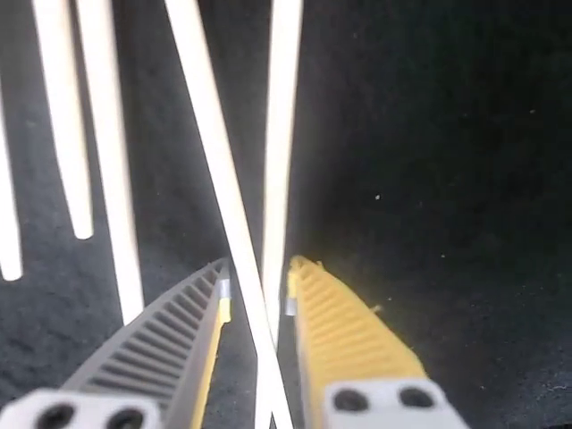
Between the spot at x=394, y=328 and the spot at x=388, y=379, the more distant from the lens is the spot at x=394, y=328.
The real-world distance between the spot at x=388, y=379 and the spot at x=485, y=33 is approximately eight centimetres.
From the look of it, the spot at x=177, y=394 is eight centimetres from the camera.
